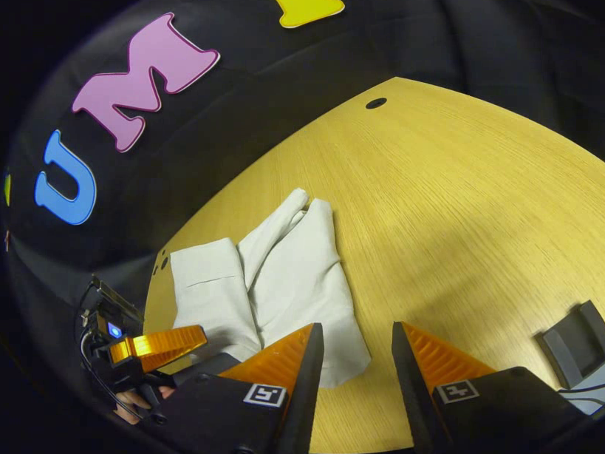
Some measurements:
is point (484, 293) further away than 9 in from cam
[1] No [2] Yes
1
How far into the scene is the bare light-wood table at (484, 197), counting from the camera?
[1] 50.2 in [2] 13.9 in [3] 7.3 in [4] 26.4 in
3
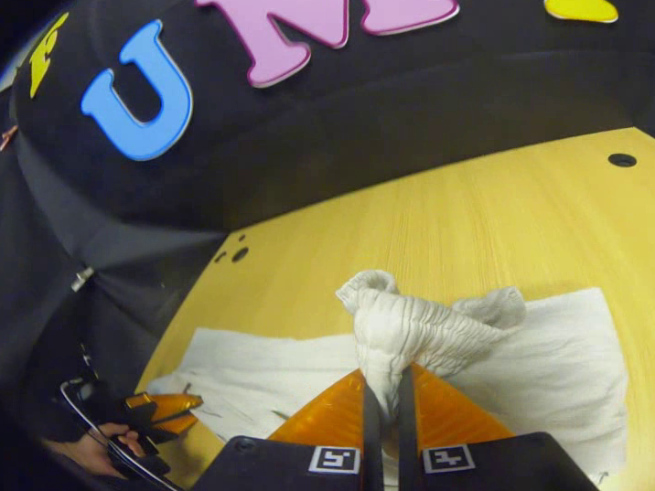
is point (589, 205) further away than 6 in from cam
[1] No [2] Yes
2
How far into the scene is point (480, 101), counting from the camera?
[1] 15.9 in [2] 10.7 in [3] 23.7 in [4] 7.2 in
1
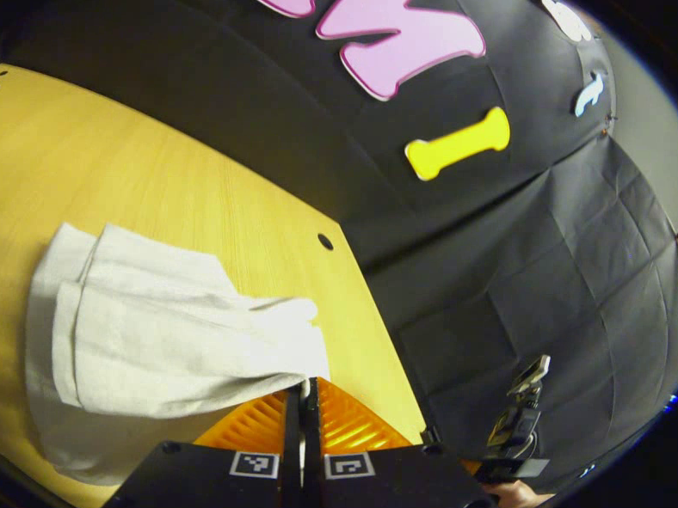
is the black cloth wall at (530, 287) further away than 70 in from cam
[1] No [2] Yes
1
How far into the scene is point (212, 455), counting from the camera?
[1] 3.5 in [2] 2.3 in
2
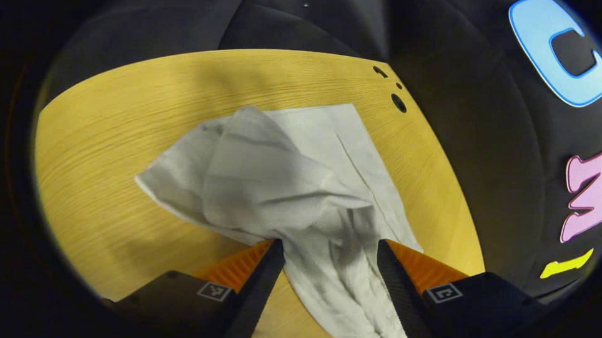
is point (486, 186) further away than 30 in from cam
[1] Yes [2] No
2
How far into the scene is point (495, 179), counting from the camera?
[1] 12.5 in [2] 24.0 in
1
